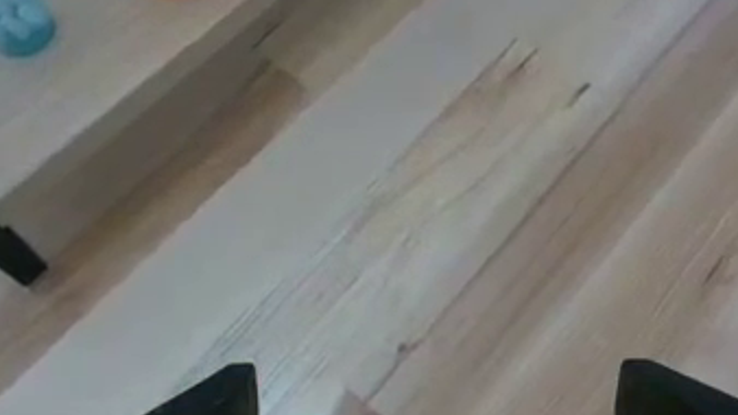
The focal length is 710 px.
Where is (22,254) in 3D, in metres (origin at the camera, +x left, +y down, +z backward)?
(0.123, 0.017, -0.251)

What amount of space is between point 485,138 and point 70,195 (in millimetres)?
167

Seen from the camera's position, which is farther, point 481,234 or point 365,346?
point 481,234

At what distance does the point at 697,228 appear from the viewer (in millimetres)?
271

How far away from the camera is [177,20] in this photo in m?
0.262

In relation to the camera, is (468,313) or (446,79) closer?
(468,313)

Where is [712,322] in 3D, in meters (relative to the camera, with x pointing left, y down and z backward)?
(-0.125, 0.042, -0.253)

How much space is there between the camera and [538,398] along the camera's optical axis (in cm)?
24.1

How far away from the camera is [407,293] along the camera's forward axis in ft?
0.854

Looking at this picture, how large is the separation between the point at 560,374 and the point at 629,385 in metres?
0.152

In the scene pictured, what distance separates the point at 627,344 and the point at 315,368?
0.112 m

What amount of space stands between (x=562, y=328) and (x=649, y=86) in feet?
0.384

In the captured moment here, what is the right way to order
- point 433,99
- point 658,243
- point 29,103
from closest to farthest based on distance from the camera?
1. point 29,103
2. point 658,243
3. point 433,99

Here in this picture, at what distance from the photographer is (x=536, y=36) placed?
1.033 ft

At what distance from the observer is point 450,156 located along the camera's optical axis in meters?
0.287

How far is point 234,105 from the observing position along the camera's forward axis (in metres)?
0.300

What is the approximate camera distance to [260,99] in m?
0.301

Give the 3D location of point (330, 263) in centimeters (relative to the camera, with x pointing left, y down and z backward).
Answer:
(1.4, 2.1, -26.6)

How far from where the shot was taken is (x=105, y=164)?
0.287 metres

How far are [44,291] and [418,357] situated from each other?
14.1 centimetres

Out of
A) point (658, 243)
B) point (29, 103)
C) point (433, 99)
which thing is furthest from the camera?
point (433, 99)

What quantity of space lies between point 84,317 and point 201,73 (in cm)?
11.5
